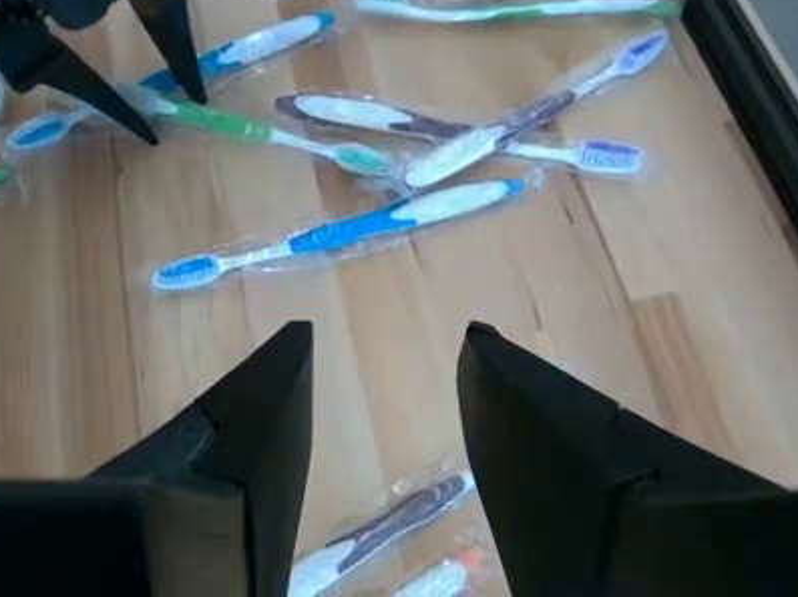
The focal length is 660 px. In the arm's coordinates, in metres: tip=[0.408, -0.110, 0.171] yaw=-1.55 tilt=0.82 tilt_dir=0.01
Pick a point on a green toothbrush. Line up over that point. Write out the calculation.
Green toothbrush: at (256, 127)
Spot straight below the gripper: (345, 473)
Error right in the picture ≈ -0.046 m
Error up in the picture ≈ 0.168 m
Picture right, in the arm's axes = (cos(yaw), sin(yaw)) = (cos(-1.55), sin(-1.55)) = (0.021, -1.000)
Picture up, in the arm's axes = (-sin(yaw), cos(yaw)) = (1.000, 0.021)
Move = error right × picture right + error up × picture up = -0.046 × (0.021, -1.000) + 0.168 × (1.000, 0.021) = (0.167, 0.050) m
Target = tip + move = (0.408, -0.110) + (0.167, 0.050) = (0.575, -0.060) m
Distance to move = √(0.167² + 0.050²) = 0.174 m
Lined up before the move (within 0.02 m)? 0.174 ≥ 0.02, so no
